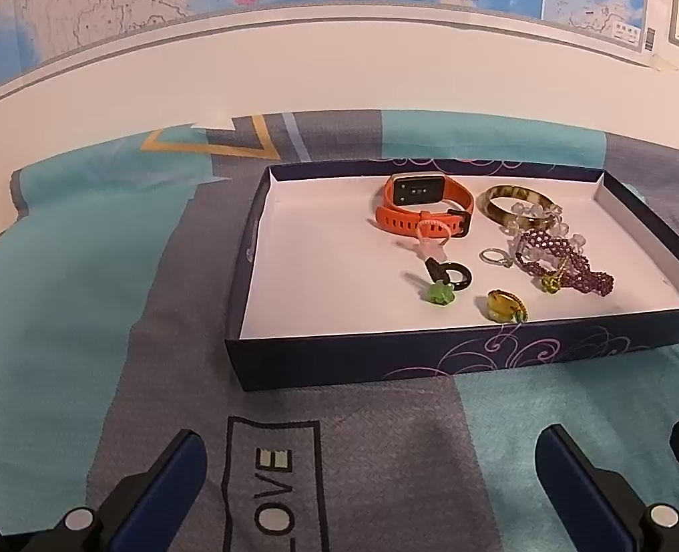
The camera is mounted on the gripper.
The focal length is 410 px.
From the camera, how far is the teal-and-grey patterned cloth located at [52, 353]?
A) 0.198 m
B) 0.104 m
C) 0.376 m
A

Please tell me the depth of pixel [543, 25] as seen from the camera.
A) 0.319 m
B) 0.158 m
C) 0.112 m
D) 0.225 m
A

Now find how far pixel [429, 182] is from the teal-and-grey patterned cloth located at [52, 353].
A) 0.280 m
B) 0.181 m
A

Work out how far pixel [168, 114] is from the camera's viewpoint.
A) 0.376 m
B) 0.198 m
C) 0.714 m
A

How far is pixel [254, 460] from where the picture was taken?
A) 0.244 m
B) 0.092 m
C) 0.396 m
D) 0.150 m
D

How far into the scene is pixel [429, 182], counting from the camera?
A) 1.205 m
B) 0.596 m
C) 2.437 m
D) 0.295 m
D

